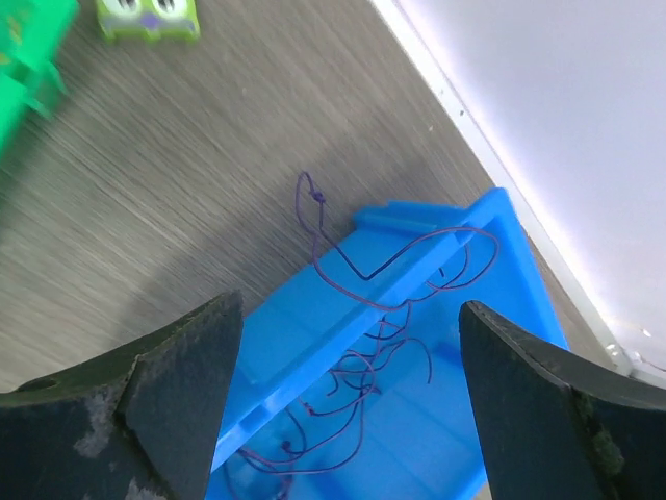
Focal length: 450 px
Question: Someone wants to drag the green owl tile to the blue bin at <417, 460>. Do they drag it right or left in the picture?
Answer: right

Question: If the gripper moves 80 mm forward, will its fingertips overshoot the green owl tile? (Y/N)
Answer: N

